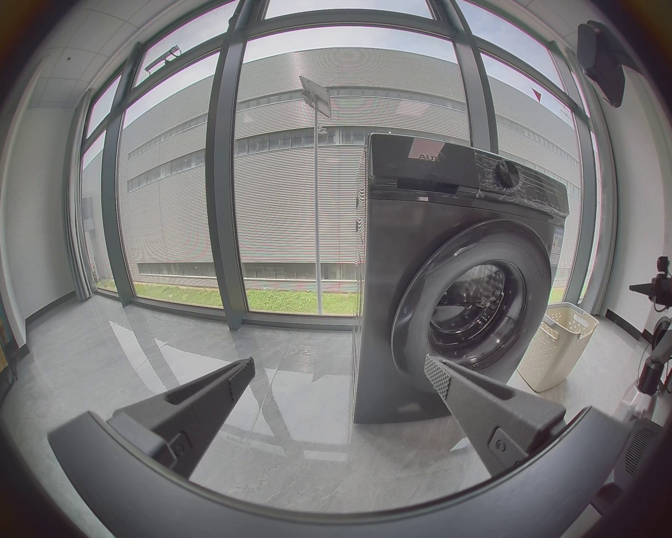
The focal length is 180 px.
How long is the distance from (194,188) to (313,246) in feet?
2.888

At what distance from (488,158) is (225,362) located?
4.017 ft

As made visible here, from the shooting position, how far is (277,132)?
0.838 m

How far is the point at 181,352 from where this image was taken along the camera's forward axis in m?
0.781

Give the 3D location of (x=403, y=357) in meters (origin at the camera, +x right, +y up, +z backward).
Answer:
(0.149, -0.193, -0.359)

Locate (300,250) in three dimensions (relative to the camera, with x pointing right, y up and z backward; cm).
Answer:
(-19.3, 10.2, -102.1)

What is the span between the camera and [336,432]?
0.491 m

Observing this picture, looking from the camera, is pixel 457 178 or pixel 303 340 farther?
pixel 303 340

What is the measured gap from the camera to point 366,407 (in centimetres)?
47.3

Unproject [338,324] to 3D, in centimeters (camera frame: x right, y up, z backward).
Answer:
(2.5, -33.5, -106.8)

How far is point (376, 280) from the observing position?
0.349 metres

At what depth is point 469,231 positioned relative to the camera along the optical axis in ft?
1.000

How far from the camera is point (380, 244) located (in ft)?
1.070

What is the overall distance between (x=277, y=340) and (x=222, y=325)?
44.8 cm

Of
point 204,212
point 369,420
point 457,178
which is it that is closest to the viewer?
point 457,178

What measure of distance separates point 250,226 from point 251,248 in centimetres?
13.0

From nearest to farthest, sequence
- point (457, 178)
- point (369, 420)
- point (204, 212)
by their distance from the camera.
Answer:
point (457, 178)
point (369, 420)
point (204, 212)

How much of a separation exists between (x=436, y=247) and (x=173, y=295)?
176.2cm

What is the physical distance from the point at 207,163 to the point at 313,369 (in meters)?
1.171

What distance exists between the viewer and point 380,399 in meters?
0.456

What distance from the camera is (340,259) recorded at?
102.0cm

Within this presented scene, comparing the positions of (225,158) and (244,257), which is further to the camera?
(244,257)

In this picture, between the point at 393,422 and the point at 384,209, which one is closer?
the point at 384,209
